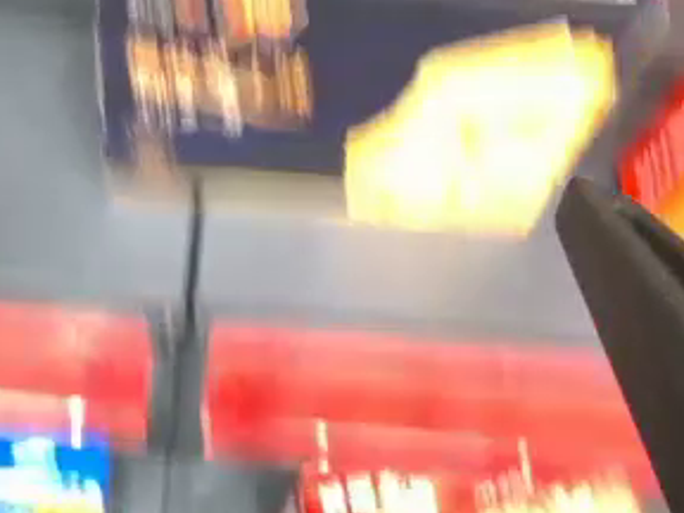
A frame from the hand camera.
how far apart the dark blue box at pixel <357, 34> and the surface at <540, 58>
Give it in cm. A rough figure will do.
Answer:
~6 centimetres
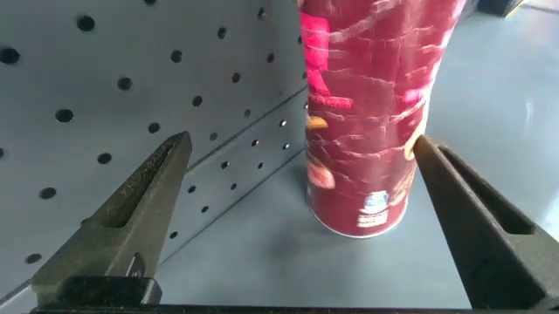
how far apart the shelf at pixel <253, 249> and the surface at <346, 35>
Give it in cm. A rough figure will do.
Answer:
~14 centimetres
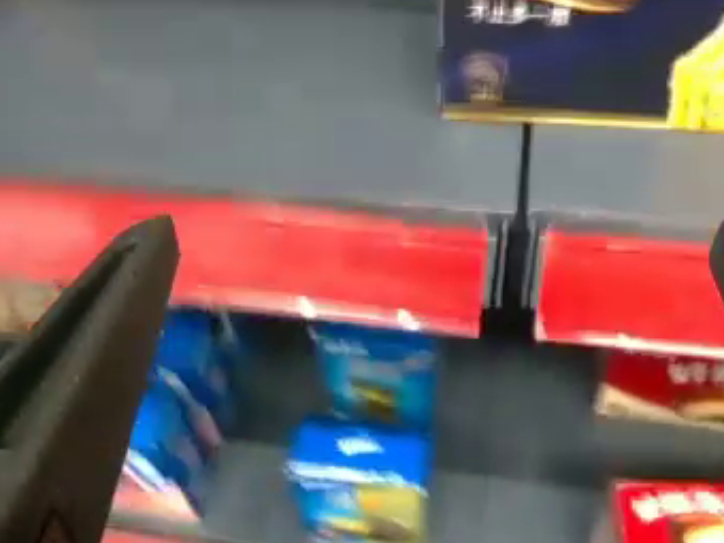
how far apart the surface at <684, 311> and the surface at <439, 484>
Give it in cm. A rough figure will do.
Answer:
~40 centimetres
